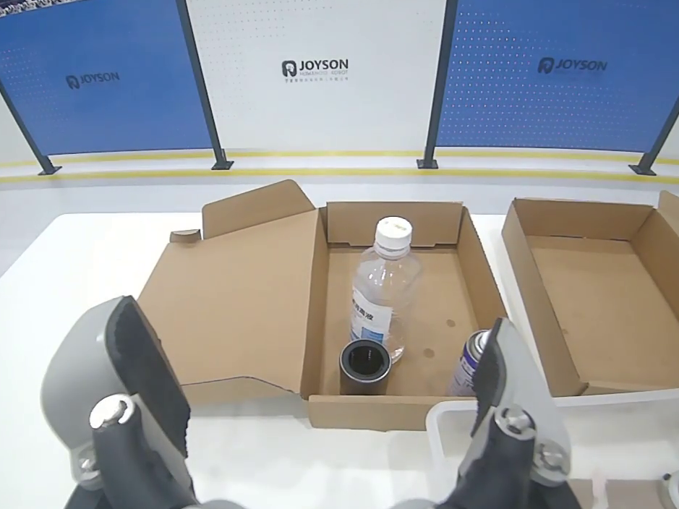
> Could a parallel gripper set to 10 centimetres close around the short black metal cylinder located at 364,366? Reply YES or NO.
YES
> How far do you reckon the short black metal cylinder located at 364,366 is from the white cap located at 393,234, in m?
0.14 metres
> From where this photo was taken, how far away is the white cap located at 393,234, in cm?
29 centimetres
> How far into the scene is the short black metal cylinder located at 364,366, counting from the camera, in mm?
354 millimetres
